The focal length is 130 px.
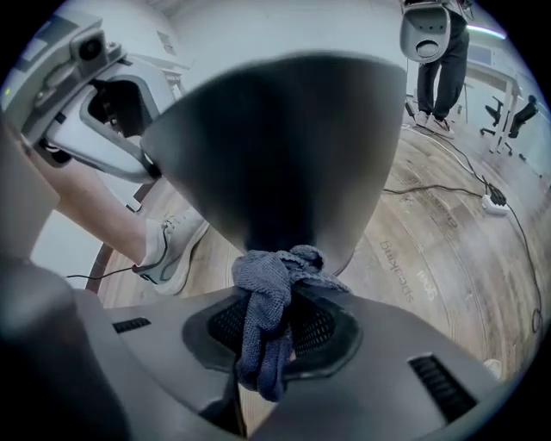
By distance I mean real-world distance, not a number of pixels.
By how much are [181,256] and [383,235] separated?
450 mm

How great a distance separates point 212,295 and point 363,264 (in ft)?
0.777

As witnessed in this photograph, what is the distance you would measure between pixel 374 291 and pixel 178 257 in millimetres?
400

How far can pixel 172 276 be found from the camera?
9.29 inches

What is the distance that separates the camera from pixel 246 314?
0.270 ft

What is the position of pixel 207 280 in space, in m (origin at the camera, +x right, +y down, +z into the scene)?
(-0.151, 0.142, 0.260)

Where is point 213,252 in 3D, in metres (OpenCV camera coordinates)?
(-0.152, 0.088, 0.304)

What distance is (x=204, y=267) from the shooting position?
0.283 meters

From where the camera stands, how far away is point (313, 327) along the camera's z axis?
0.223 ft

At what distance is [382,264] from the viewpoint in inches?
7.26

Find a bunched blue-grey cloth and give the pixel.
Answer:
(266, 301)

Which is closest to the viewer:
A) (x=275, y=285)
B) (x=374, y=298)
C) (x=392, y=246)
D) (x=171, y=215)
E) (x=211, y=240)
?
(x=275, y=285)

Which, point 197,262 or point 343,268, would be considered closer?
point 343,268

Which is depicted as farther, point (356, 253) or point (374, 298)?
point (356, 253)

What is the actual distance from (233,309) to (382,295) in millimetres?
231

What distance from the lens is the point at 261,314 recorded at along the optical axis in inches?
3.16

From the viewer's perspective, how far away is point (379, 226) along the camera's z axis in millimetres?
229

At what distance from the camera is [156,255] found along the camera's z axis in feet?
0.676
